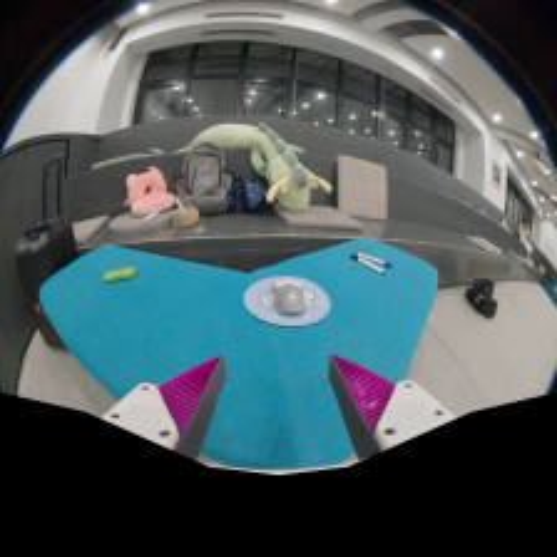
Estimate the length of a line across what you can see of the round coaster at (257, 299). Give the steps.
Real span ≈ 19.7 cm
Edge pixels: (244, 302), (329, 302)
Span in the image = 329 − 244 = 85 px
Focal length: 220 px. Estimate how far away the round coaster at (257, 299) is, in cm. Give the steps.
Distance from the camera = focal length × real span ÷ span in the image = 220 × 19.7 ÷ 85 = 51.0 cm
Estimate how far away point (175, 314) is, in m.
0.424
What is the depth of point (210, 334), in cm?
38.8
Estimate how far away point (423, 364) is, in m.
0.824
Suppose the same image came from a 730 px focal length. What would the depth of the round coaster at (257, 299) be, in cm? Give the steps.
Distance from the camera = focal length × real span ÷ span in the image = 730 × 19.7 ÷ 85 = 169.2 cm
